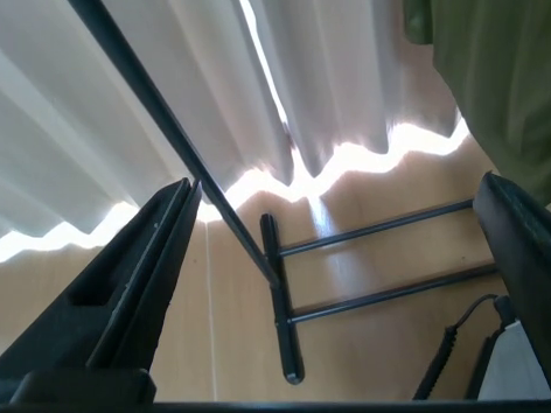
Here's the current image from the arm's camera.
The 3D distance between the point at 400,162 and the point at 389,187 comes to 79 millimetres.
The point at 171,98 lies at roughly 710 millimetres from the camera.
In the real scene, the point at 171,76 and the point at 349,111 are separated by 354 millimetres, point to point.
The scene depth at the point at 349,111 is 782 millimetres.
From the viewpoint of this photo, the point at 400,162 is 949 millimetres away.
Of the point at 389,187 and the point at 171,76, nearest the camera position is the point at 171,76.
Between the point at 347,163 and the point at 426,296, the one more in the foreground is the point at 426,296.
